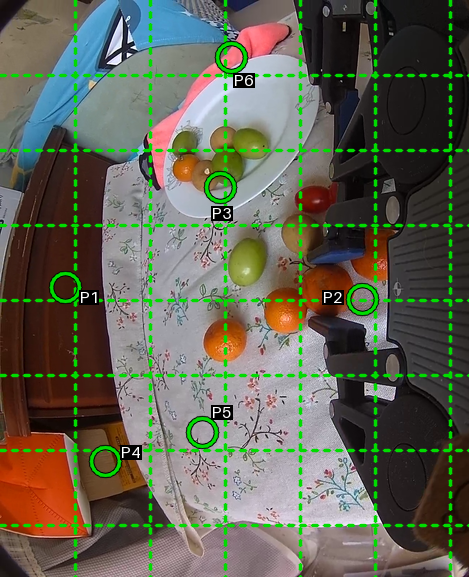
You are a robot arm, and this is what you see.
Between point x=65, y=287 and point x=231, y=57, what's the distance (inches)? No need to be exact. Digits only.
15
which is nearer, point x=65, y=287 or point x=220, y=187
point x=220, y=187
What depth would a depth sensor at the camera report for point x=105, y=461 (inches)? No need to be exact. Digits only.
13
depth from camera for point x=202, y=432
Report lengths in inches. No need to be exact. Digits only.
9
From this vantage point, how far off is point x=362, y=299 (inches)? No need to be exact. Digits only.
6
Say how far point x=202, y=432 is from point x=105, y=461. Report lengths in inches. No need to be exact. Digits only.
10
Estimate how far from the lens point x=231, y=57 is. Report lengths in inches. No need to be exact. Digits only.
10
